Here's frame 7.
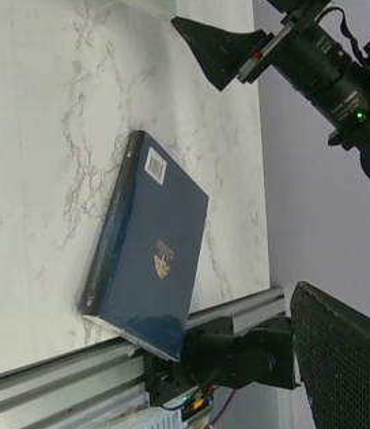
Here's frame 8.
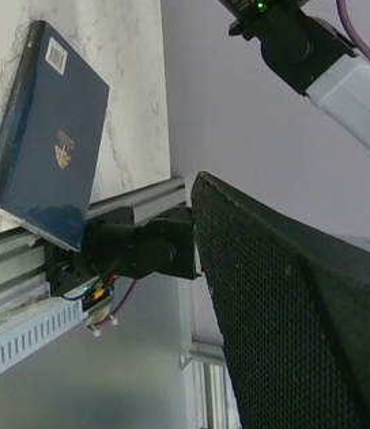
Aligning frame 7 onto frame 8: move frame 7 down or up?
Up
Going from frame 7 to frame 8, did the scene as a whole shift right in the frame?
No
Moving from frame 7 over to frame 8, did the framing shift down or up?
Down
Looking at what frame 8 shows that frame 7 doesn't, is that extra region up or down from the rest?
Down
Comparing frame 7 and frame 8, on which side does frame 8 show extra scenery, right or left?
Right
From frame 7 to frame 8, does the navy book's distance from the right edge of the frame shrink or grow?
Grow
